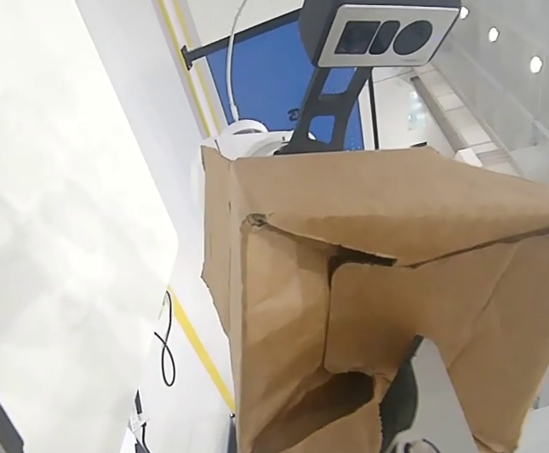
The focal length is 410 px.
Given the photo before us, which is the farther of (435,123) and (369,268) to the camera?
(435,123)

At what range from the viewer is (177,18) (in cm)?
288.9

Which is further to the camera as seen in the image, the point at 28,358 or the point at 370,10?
the point at 28,358

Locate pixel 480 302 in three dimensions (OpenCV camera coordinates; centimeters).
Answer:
(5.5, 2.0, 11.6)

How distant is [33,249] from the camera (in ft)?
1.22

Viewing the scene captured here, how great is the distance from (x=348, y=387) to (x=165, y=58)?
297.7 cm

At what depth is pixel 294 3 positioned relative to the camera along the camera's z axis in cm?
278.8

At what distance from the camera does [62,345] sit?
38.1cm

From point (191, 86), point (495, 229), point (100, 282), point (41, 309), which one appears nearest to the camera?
point (495, 229)

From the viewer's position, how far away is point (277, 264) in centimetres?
10.2

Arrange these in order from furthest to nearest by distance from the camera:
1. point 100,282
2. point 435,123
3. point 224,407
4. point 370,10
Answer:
point 435,123 → point 224,407 → point 100,282 → point 370,10

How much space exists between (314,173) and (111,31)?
2.36m

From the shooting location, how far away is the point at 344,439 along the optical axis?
12.0 cm

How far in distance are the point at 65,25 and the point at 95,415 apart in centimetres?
48.4

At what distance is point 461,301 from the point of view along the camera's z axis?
0.383 ft

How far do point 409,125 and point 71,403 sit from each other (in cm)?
668.9

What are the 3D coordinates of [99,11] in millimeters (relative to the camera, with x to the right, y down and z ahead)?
(-832, -1026, 2041)

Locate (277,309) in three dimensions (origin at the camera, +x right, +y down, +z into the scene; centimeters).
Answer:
(0.1, 2.1, 10.5)

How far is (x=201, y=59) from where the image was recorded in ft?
9.97

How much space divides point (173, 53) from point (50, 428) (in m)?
2.96

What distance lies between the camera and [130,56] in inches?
89.84

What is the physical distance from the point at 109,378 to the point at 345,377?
1.369ft

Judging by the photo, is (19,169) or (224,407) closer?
(19,169)
